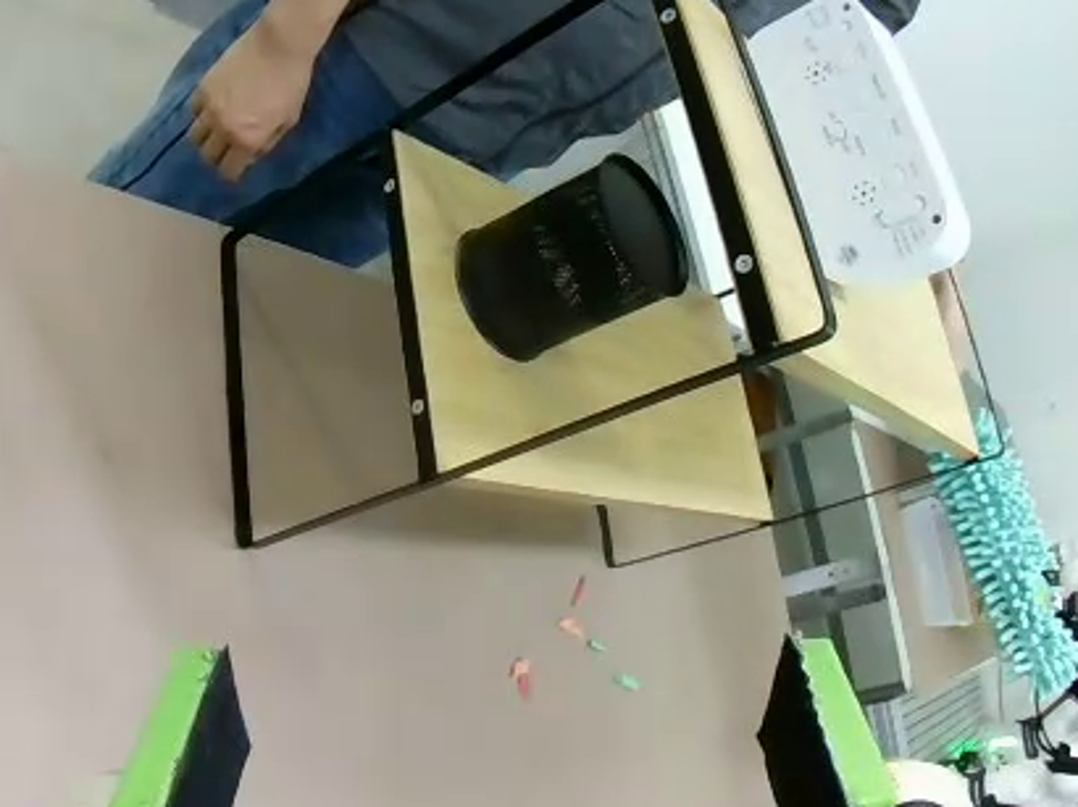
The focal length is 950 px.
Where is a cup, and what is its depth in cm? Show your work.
Location: (569, 256)
Edge pixels: (468, 314), (672, 211)
Size in the image = √((672 - 468)² + (314 - 211)²) = 229 px
True size ≈ 12.2 cm
Depth = focal length × true size / size in the image = 950 × 12.2 / 229 = 50.6 cm
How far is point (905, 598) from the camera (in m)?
1.797
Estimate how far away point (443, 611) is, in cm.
66.1
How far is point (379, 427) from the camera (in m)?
0.672
